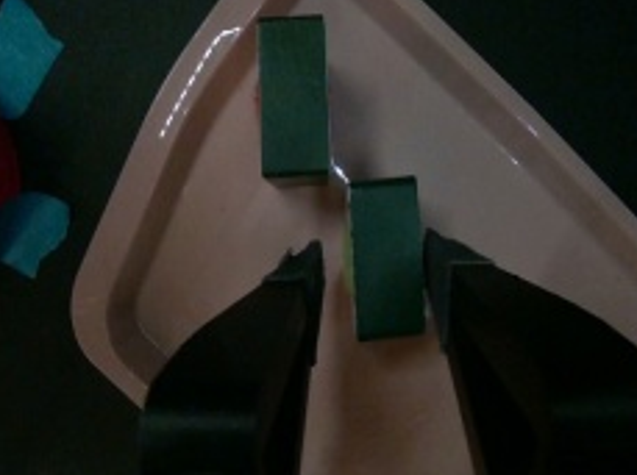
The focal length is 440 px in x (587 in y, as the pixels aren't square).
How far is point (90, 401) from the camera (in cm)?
16.5
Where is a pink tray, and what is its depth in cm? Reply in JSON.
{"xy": [190, 223], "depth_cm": 16.8}
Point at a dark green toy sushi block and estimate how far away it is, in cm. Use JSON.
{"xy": [293, 51], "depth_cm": 13.3}
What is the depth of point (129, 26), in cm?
16.9
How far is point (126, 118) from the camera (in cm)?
16.8
